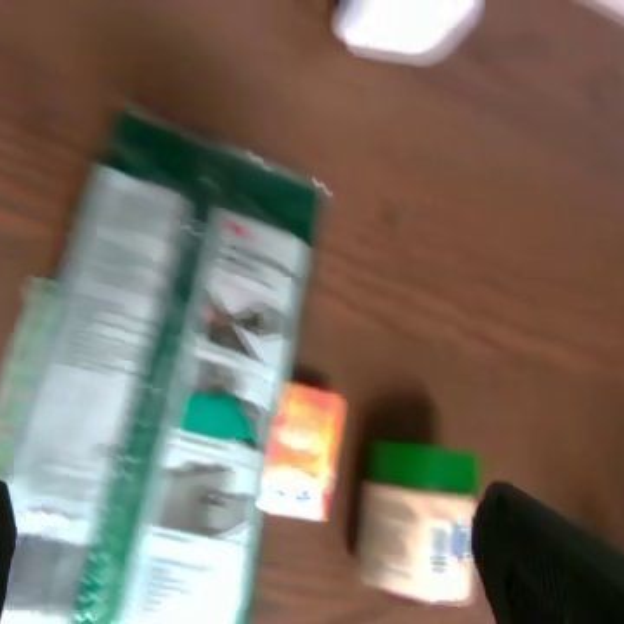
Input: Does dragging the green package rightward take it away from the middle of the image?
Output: No
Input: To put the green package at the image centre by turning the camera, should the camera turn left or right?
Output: Left
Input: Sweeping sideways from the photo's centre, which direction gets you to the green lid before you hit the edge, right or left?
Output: Right
